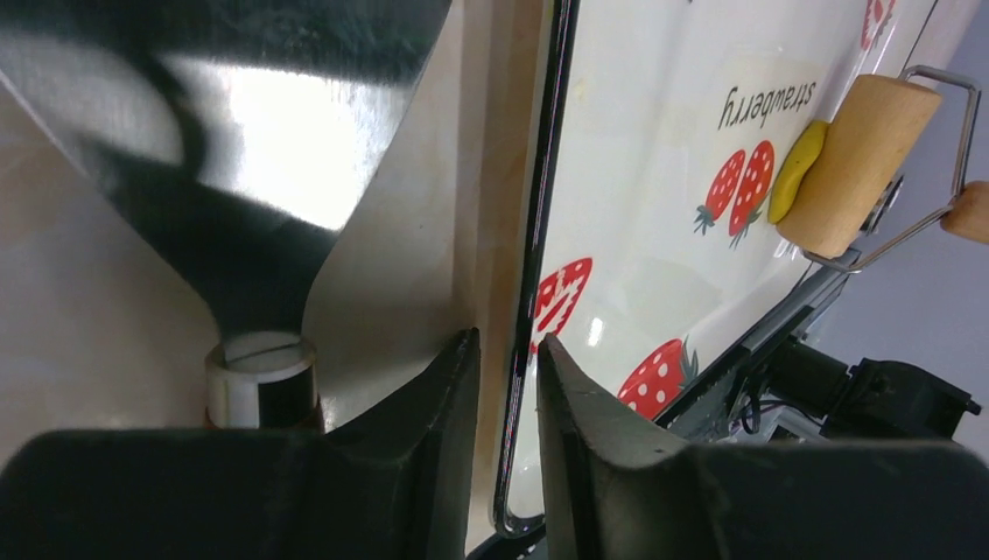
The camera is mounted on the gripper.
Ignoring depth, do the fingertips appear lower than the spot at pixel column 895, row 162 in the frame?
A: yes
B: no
A: yes
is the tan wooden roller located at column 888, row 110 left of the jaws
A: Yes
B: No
B: No
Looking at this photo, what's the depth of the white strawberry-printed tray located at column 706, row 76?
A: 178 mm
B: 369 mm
A: 178 mm
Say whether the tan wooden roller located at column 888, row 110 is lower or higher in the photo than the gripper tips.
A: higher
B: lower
A: higher
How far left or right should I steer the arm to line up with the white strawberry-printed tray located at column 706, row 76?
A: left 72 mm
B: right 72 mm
B: right 72 mm
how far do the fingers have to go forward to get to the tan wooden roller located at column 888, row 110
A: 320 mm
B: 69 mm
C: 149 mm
C: 149 mm
